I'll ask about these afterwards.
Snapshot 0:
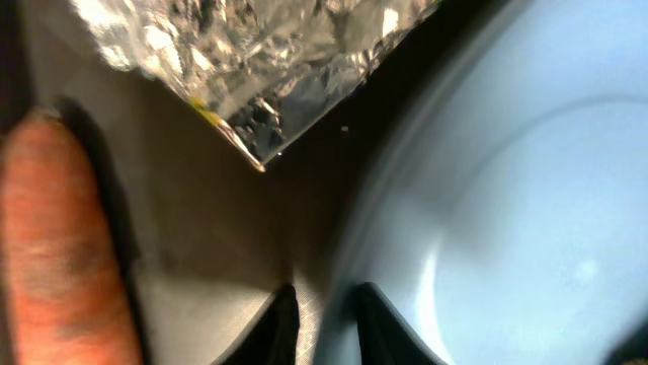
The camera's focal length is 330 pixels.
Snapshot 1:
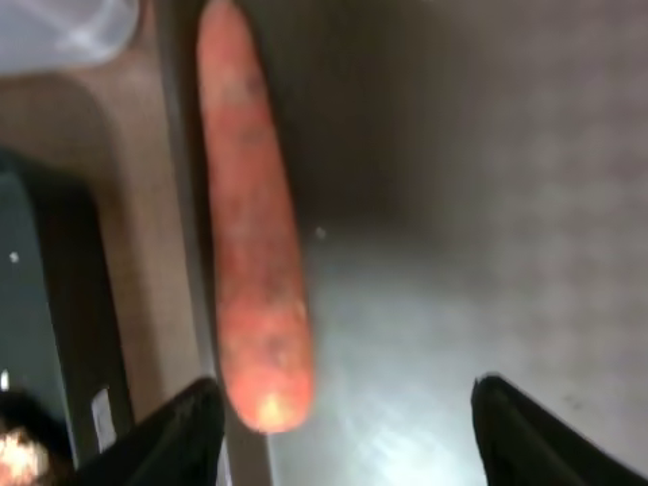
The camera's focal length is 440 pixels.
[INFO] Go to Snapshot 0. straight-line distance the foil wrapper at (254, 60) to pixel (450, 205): 7.0 cm
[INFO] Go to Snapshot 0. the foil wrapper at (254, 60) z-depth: 6.9 cm
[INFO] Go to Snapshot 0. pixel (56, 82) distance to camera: 7.6 cm
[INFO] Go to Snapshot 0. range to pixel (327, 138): 8.9 cm
